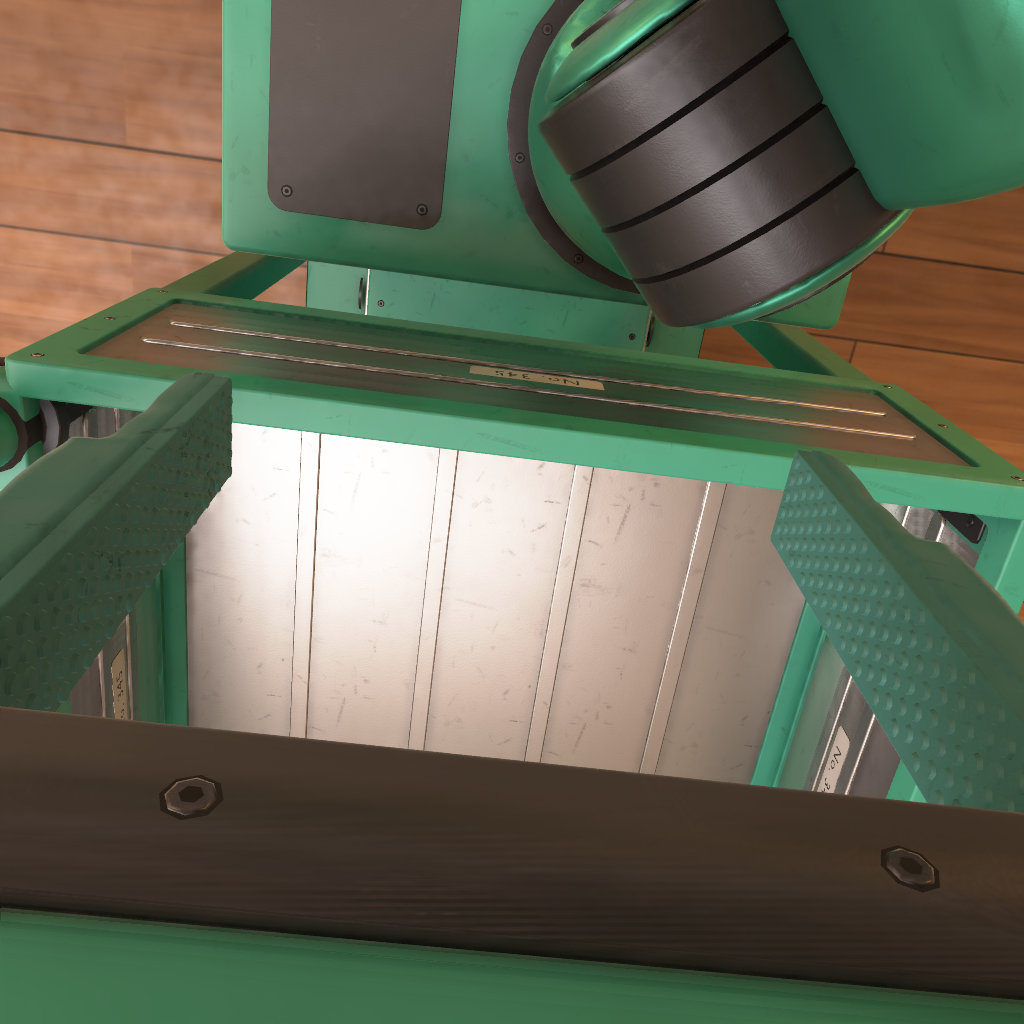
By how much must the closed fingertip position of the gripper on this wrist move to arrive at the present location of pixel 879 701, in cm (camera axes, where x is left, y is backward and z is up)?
(-6.3, 5.5, -4.4)

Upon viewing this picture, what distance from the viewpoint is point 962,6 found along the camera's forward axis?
23.6 cm

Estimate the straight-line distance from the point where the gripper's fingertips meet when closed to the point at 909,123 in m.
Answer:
0.17

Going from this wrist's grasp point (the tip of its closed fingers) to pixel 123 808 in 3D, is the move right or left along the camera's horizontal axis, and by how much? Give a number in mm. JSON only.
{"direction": "left", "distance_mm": 30}

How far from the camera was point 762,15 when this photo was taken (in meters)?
0.29

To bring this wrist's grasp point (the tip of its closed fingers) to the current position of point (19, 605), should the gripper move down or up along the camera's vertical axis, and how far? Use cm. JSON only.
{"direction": "down", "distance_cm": 2.4}

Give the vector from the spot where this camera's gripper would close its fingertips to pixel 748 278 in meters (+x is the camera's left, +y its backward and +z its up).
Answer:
(-0.087, -0.118, 0.074)

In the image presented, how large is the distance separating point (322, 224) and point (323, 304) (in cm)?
66.8

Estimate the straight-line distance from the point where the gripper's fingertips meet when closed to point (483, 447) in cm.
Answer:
17.3

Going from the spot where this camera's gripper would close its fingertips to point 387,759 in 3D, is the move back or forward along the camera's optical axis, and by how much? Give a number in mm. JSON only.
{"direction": "back", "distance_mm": 131}

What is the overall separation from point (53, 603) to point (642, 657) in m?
0.52

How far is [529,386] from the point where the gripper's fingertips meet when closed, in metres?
0.23

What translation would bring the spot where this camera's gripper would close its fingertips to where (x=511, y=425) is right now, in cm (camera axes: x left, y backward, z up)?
(0.0, -16.8, 2.5)

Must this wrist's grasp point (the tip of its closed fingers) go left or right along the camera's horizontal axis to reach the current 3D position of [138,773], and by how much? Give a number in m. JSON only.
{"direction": "left", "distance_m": 0.030}

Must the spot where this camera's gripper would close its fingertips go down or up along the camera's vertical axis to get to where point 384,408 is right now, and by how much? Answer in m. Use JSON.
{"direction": "up", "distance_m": 0.032}

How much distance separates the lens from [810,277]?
329mm

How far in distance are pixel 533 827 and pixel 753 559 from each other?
0.53 metres

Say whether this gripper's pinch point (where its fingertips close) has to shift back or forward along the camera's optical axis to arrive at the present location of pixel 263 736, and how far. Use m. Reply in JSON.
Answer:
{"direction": "back", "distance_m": 0.130}

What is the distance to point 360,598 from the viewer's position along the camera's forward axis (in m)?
0.59

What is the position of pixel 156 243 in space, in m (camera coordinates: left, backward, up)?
(0.522, -1.309, 0.394)
